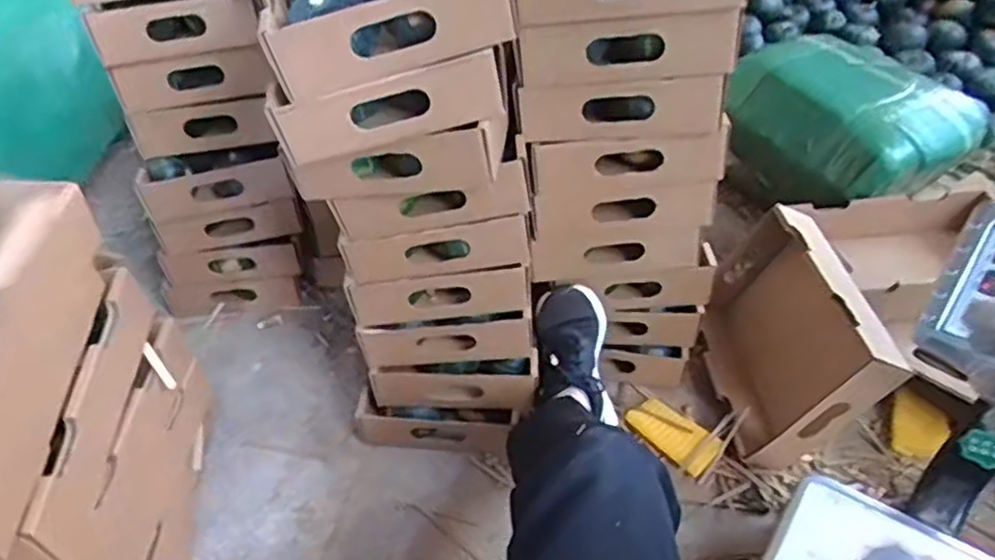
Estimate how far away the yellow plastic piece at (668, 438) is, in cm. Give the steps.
Edges: (632, 407), (711, 466)
Actual size ≈ 13.8 cm
Size in pixels = √((711 - 632)² + (466 - 407)²) = 99 px
Focal length ≈ 700 px
Distance = focal length × actual size / size in pixels = 700 × 13.8 / 99 = 97.6 cm
